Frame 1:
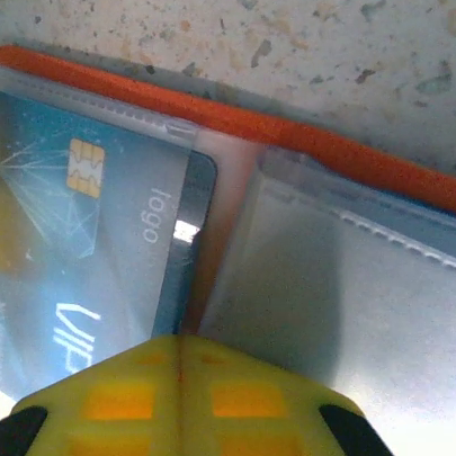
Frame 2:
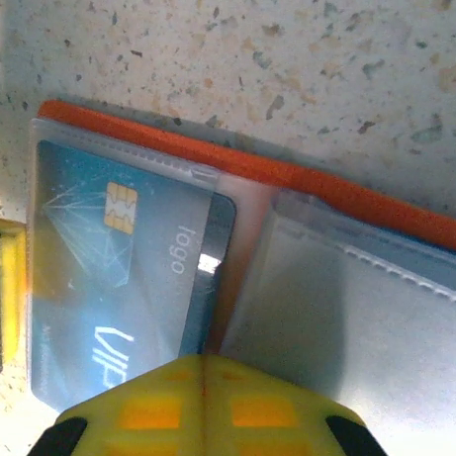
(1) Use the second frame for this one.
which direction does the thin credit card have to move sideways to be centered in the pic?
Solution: Right
